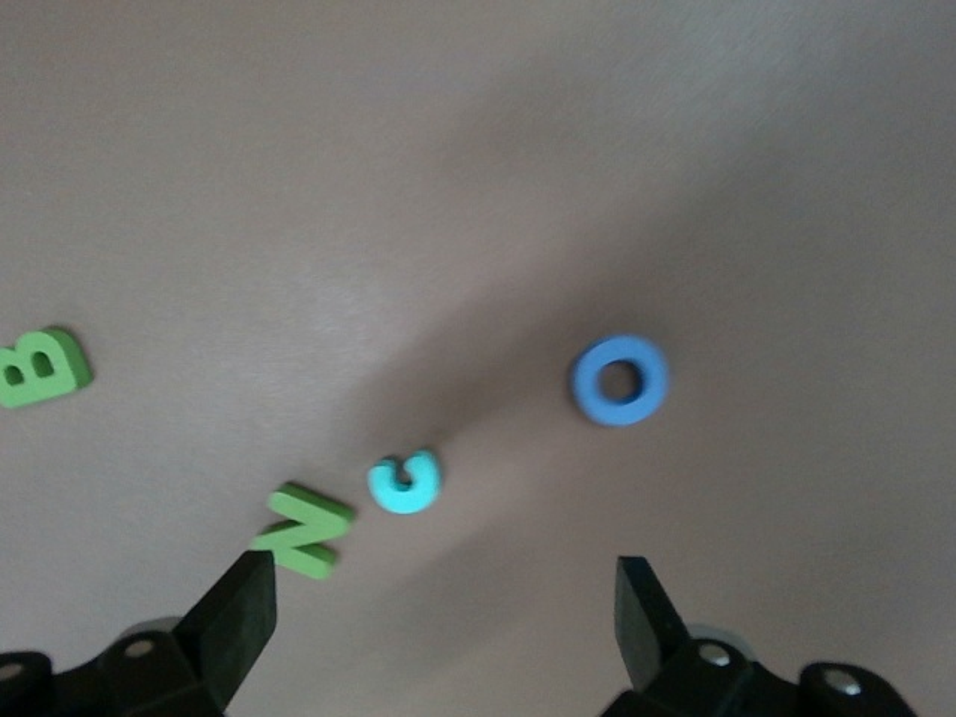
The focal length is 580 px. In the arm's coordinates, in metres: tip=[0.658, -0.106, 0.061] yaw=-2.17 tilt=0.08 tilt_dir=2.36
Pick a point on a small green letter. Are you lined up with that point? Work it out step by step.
Small green letter: at (45, 366)
Spot straight below the gripper: (458, 496)
Gap right in the picture ≈ -0.153 m
Gap up in the picture ≈ 0.055 m
Picture right, in the arm's axes = (cos(yaw), sin(yaw)) = (cos(-2.17), sin(-2.17)) = (-0.564, -0.826)
Picture up, in the arm's axes = (-sin(yaw), cos(yaw)) = (0.826, -0.564)
Move = gap right × picture right + gap up × picture up = -0.153 × (-0.564, -0.826) + 0.055 × (0.826, -0.564) = (0.132, 0.095) m
Goal = tip + move = (0.658, -0.106) + (0.132, 0.095) = (0.790, -0.011) m
Length of the move = √(0.132² + 0.095²) = 0.163 m
Lined up (within 0.02 m)? 0.163 ≥ 0.02, so no
